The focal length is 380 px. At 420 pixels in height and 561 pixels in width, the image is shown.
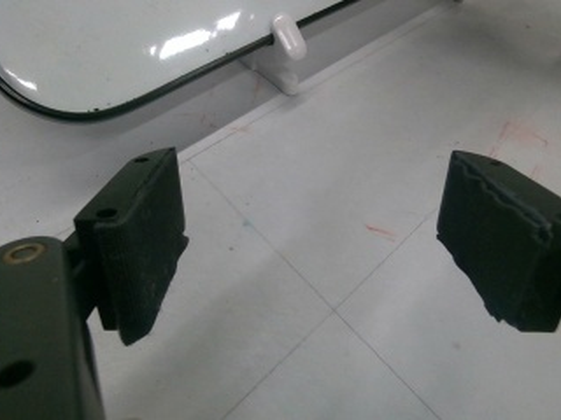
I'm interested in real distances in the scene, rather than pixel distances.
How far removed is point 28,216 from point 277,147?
109 millimetres

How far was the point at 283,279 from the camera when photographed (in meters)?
0.149

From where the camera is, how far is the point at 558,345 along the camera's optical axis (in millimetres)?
146

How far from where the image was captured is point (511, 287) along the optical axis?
8.0 centimetres

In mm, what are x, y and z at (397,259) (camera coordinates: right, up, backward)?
(49, -21, -159)

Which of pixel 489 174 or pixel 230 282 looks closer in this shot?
pixel 489 174

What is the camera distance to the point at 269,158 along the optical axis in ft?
0.592

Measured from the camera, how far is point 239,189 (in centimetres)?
17.0

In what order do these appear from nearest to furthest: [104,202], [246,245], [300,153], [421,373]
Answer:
1. [104,202]
2. [421,373]
3. [246,245]
4. [300,153]

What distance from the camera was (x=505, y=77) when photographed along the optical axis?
0.233 m

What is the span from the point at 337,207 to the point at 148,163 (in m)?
0.095

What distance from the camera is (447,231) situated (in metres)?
0.102

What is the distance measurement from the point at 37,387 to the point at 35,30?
0.428 ft

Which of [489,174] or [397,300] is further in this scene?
[397,300]

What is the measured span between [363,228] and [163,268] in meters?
0.097

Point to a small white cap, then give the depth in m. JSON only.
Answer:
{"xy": [286, 35], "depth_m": 0.178}

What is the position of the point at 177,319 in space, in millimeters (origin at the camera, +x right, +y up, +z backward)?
(-37, -39, -137)

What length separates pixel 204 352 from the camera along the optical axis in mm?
132
